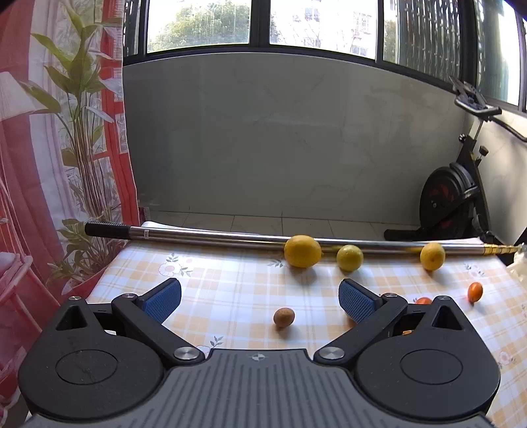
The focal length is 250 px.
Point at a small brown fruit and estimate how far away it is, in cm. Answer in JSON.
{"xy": [283, 317], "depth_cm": 30.0}
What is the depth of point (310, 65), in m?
1.09
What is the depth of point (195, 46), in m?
1.17
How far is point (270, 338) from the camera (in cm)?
29.4
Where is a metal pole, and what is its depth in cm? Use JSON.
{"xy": [211, 236], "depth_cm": 45.4}
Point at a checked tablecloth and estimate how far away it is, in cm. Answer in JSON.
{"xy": [231, 283], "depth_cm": 38.0}
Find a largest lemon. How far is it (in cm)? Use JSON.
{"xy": [302, 251], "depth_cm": 39.3}
